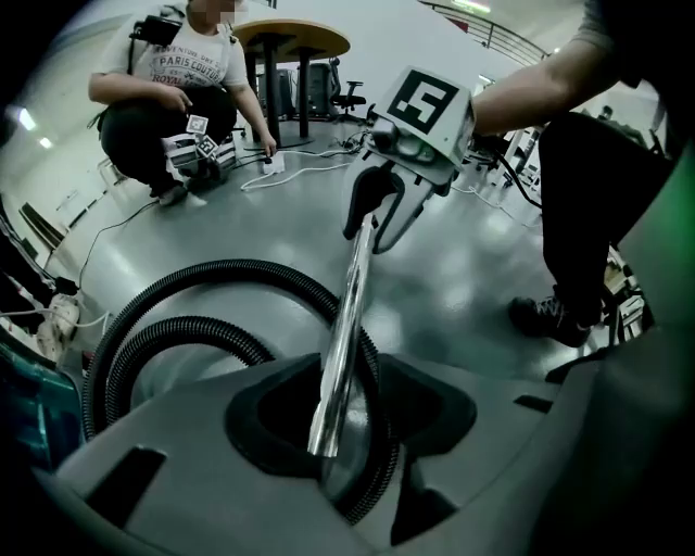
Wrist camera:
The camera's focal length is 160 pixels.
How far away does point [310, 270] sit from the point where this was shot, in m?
About 0.333 meters
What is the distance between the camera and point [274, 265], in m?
About 0.287 meters
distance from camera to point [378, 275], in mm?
About 344 millimeters
